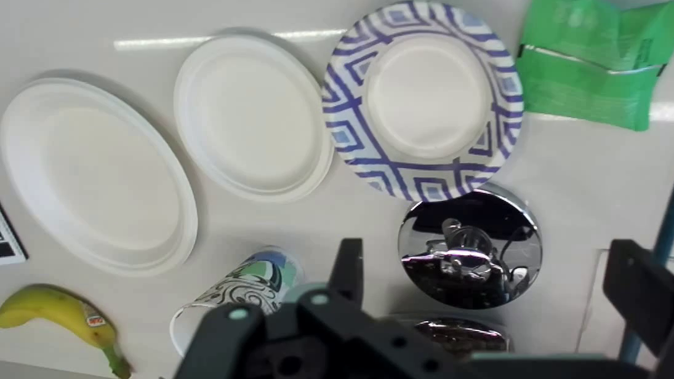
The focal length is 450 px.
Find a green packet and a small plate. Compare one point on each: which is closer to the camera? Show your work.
Green packet: pixel (597, 48), depth ≈ 29.8 cm
Small plate: pixel (422, 88), depth ≈ 35.8 cm
Comparison: 29.8 < 35.8
Answer: green packet
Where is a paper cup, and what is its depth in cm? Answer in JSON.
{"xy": [269, 273], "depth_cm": 42.5}
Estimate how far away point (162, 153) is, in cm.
42.9
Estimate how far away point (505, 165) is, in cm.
37.2
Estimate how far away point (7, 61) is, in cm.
44.4
